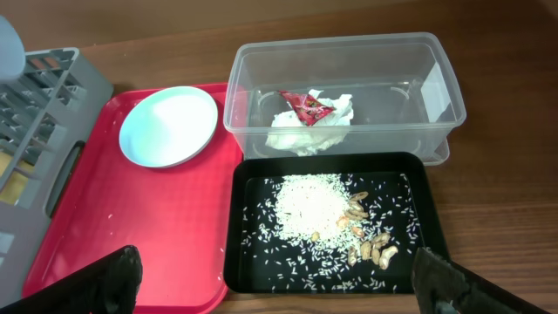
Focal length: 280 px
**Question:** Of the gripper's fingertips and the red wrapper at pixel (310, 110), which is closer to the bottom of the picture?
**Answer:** the gripper's fingertips

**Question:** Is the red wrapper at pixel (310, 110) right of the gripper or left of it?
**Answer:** right

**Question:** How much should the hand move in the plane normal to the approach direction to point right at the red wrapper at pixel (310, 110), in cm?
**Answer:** right 5.2; down 4.9

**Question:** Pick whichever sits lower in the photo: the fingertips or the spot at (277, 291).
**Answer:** the spot at (277, 291)

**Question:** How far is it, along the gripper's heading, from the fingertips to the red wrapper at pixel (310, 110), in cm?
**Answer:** 36.6

